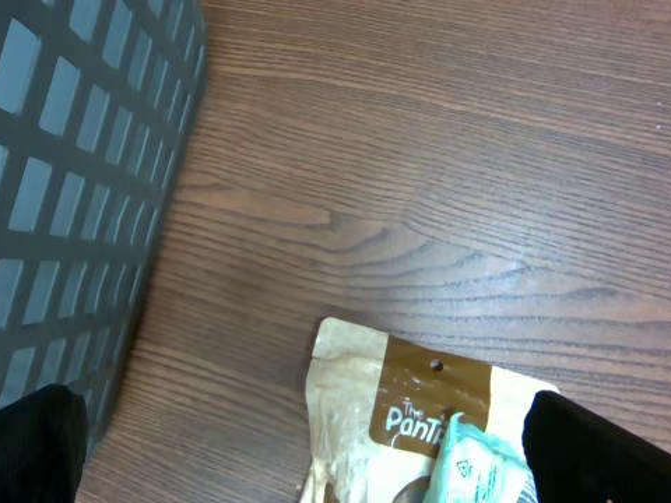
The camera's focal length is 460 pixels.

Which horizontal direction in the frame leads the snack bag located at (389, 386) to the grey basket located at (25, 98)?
left
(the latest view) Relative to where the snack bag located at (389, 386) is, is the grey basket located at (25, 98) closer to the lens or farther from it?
closer
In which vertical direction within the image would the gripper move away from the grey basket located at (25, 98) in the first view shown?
down
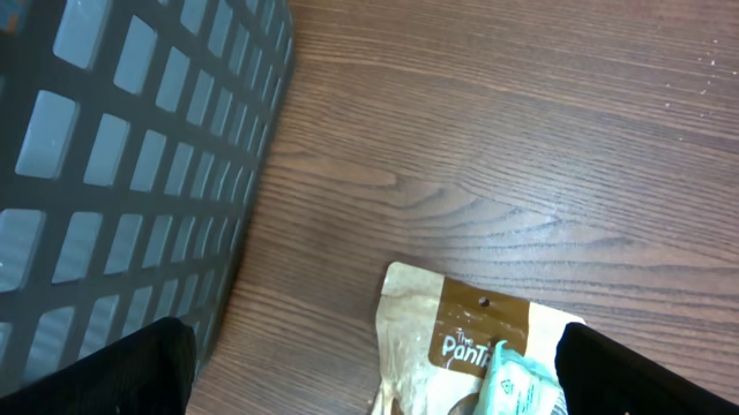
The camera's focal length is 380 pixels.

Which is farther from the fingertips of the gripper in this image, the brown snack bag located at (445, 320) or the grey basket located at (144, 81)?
brown snack bag
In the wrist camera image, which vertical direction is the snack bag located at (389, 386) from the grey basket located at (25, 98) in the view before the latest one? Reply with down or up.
down
